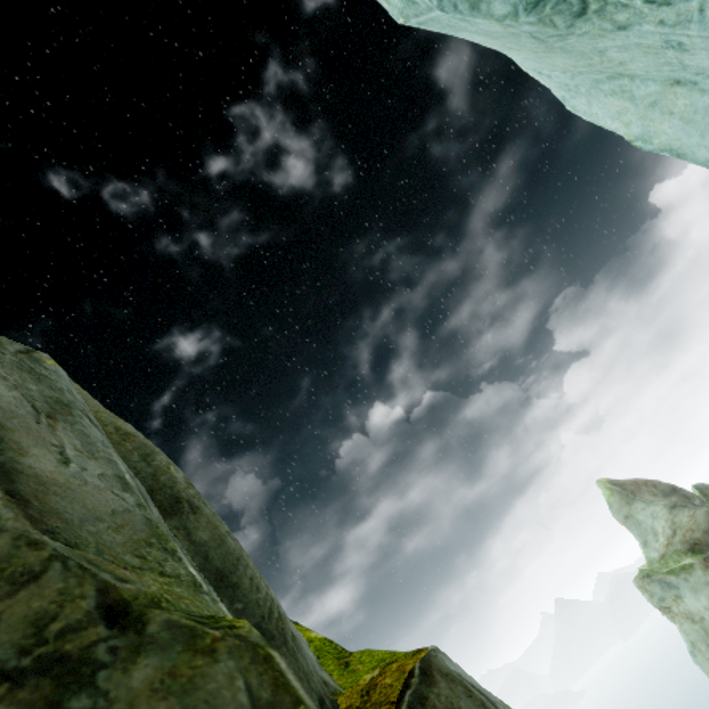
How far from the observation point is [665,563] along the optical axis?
38.9 meters

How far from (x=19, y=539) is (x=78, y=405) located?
35.7 inches

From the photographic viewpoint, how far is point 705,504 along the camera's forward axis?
140ft

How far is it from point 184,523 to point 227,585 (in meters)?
0.32

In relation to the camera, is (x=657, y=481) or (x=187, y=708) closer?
(x=187, y=708)

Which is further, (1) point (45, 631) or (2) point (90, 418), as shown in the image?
(2) point (90, 418)

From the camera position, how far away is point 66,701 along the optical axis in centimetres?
57

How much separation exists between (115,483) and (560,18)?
207 centimetres

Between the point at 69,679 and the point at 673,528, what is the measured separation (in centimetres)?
4754

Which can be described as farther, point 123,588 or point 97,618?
point 123,588

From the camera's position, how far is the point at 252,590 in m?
1.98

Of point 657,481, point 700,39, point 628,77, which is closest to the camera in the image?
point 700,39

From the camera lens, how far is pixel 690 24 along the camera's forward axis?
1.67 metres

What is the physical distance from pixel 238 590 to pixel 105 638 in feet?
4.60

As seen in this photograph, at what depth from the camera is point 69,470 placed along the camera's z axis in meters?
1.14

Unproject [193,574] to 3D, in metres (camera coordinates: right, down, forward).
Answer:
(-0.34, 0.46, 1.04)

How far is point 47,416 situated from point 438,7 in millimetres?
1932

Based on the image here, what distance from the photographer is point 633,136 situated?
2.77 metres

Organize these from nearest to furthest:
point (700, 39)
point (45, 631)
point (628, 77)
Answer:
1. point (45, 631)
2. point (700, 39)
3. point (628, 77)

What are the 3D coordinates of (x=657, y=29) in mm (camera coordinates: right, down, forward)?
(1011, -1084, 1745)

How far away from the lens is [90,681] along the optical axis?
60 centimetres

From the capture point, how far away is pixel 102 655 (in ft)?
2.08

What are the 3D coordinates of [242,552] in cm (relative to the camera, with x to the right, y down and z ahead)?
(-48, 84, 214)
